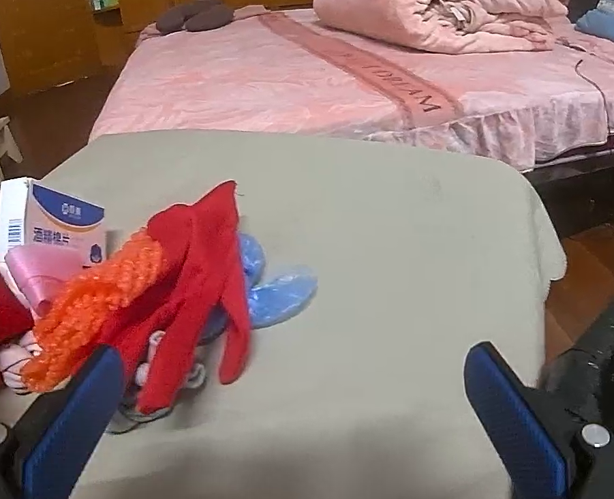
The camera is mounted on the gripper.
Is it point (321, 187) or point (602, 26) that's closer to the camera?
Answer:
point (321, 187)
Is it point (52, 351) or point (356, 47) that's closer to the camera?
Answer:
point (52, 351)
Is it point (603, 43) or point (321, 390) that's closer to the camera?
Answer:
point (321, 390)
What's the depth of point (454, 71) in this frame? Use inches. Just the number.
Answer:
34.5
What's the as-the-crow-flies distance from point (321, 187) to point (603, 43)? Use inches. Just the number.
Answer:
58.1
